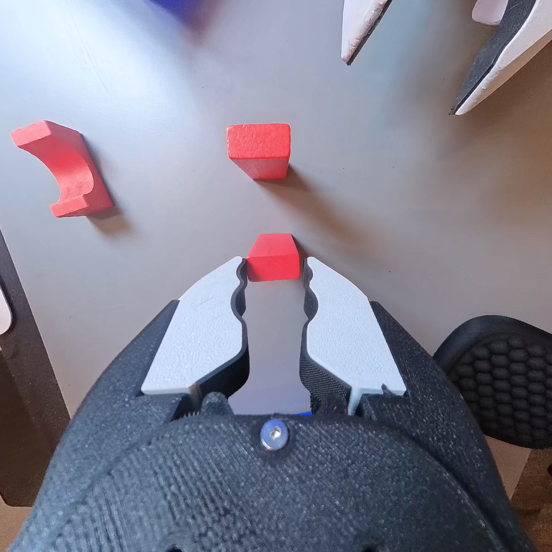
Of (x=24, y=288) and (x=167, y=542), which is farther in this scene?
(x=24, y=288)

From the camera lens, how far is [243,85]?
17.8cm

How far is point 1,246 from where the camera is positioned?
0.218 meters

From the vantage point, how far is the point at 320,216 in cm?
20.6

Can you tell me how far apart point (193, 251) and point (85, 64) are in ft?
0.521

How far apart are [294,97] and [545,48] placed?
18.4 centimetres

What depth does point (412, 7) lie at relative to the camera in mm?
163

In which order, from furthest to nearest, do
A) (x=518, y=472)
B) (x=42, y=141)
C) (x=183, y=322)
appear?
1. (x=518, y=472)
2. (x=42, y=141)
3. (x=183, y=322)

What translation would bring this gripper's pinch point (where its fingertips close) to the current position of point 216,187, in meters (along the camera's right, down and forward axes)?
(-0.051, -0.068, 0.056)

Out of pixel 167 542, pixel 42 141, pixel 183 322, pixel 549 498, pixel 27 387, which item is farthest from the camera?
pixel 549 498

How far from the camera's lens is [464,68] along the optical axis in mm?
173

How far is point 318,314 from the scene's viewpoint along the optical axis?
0.285 feet

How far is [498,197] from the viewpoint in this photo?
0.652 ft

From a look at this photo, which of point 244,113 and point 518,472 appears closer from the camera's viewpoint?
point 244,113

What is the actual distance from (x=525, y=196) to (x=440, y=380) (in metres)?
0.235

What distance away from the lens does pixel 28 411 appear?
10.86 inches

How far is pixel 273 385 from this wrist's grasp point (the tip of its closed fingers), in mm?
177

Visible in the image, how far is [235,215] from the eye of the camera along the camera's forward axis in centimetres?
20.7

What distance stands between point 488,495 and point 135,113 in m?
0.269

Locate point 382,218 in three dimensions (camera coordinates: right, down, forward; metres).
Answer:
(0.095, -0.051, 0.206)

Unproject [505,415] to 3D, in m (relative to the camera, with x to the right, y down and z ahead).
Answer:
(0.240, 0.145, 0.242)

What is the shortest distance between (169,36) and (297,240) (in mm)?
179

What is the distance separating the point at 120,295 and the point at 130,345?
19.0 cm

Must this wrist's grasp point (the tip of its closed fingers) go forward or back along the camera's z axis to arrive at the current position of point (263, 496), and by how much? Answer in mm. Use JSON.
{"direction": "back", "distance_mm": 103}

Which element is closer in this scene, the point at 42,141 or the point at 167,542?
the point at 167,542

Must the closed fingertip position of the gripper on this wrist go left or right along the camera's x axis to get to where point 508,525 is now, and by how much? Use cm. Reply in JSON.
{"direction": "right", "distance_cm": 4.2}

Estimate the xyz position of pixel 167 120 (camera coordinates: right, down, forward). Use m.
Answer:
(-0.087, -0.125, 0.186)
